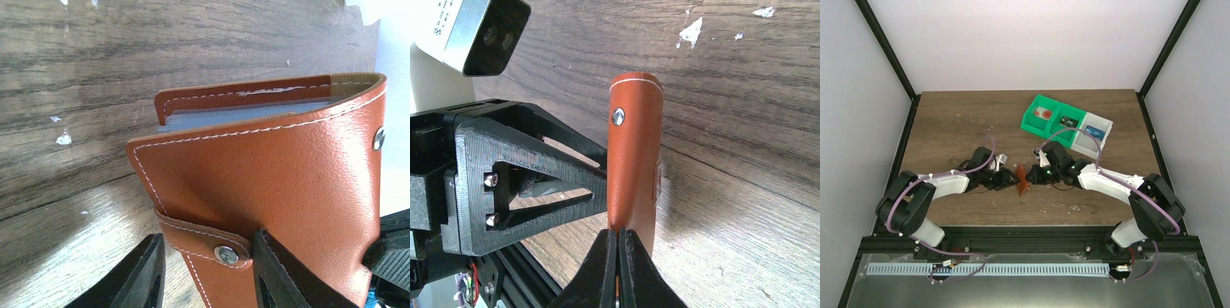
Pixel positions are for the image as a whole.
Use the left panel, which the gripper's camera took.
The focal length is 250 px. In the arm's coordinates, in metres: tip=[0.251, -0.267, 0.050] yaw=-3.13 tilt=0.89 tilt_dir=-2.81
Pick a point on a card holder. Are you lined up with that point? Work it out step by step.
Card holder: at (288, 186)
Spot straight below the gripper: (209, 247)
Offset right in the picture: about 0.006 m
Offset up in the picture: about 0.028 m
Picture right, in the arm's axes = (cos(yaw), sin(yaw)) = (cos(-3.13), sin(-3.13)) = (-1.000, -0.012)
Picture up, in the arm's axes = (-sin(yaw), cos(yaw)) = (0.012, -1.000)
Move = offset right * picture right + offset up * picture up = 0.006 * (-1.000, -0.012) + 0.028 * (0.012, -1.000) = (-0.006, -0.028) m
New position = tip + move = (0.251, -0.267) + (-0.006, -0.028) = (0.245, -0.295) m
Distance to move = sqrt((-0.006)^2 + (-0.028)^2) = 0.029 m
Lined up (within 0.02 m)? 0.029 >= 0.02, so no
